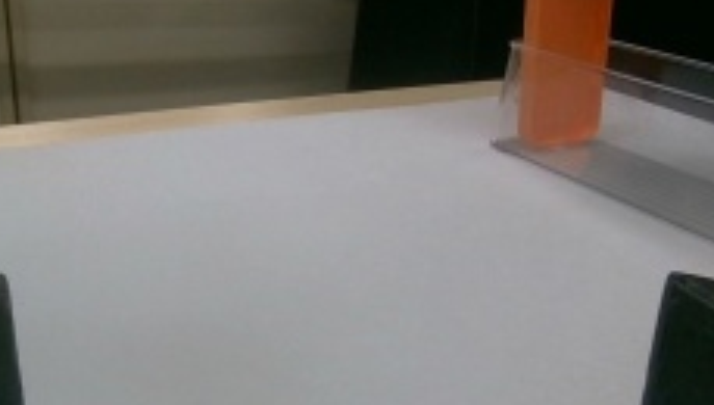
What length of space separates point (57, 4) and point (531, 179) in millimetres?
1266

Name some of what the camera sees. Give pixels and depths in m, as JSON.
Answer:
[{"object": "case", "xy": [562, 26], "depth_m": 0.499}]

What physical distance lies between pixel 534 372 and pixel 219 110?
0.374 meters

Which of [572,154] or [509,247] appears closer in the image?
[509,247]

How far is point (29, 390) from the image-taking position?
8.09 inches

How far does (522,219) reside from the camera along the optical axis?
0.393 m

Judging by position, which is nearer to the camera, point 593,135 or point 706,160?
point 706,160

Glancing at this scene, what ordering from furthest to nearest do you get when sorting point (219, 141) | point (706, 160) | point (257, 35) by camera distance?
point (257, 35) → point (219, 141) → point (706, 160)

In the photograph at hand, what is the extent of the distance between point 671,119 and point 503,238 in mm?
124

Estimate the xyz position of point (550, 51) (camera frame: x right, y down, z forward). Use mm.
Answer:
(120, -95, 461)

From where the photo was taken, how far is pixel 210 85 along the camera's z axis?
1730 mm

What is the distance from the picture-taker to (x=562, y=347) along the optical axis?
283 mm

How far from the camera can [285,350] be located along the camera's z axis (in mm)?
249

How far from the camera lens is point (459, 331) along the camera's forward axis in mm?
280

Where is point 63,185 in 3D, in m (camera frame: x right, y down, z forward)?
(-0.158, -0.010, 0.347)

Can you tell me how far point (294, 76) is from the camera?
190.4 centimetres

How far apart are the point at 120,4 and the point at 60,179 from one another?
4.151 ft

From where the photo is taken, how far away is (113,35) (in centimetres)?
150.1
